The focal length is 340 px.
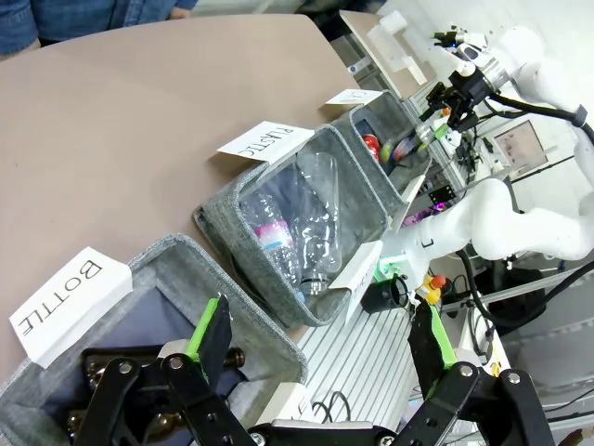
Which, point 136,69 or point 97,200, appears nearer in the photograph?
point 97,200

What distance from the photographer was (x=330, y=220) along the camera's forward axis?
2.010ft

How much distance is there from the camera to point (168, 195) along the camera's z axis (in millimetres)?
437

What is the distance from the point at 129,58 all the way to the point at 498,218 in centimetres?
80.0

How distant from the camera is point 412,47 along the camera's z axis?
83.82 inches

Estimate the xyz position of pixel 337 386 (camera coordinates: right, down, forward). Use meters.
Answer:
(0.091, 0.361, 0.704)

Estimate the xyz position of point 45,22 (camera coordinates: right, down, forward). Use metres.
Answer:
(-0.465, -0.378, 0.406)

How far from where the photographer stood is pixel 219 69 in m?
0.574

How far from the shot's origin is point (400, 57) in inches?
68.07

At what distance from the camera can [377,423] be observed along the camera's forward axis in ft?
2.443

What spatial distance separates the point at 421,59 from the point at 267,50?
6.540 ft

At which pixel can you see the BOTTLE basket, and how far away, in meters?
(167, 264), 0.380 meters

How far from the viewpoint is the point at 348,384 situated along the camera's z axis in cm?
72.9

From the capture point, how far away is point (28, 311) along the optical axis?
0.255 metres

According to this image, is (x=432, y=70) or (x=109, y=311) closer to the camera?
(x=109, y=311)

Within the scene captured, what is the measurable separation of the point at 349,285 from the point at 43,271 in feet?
1.348

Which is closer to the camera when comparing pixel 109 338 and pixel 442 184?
pixel 109 338

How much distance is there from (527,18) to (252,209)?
9.725 feet
